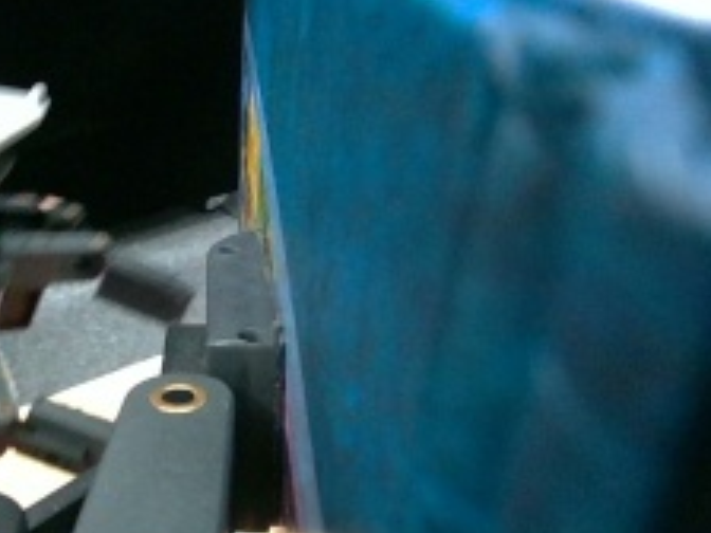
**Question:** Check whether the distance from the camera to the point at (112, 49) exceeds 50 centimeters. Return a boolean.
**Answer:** True

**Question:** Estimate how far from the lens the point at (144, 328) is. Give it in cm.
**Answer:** 142.5 centimeters.

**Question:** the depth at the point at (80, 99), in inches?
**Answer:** 50.1 inches.

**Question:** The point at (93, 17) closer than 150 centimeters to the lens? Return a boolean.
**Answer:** True

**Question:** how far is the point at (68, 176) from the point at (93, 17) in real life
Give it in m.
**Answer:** 0.342 meters.

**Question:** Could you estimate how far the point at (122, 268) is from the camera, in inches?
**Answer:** 11.5 inches.

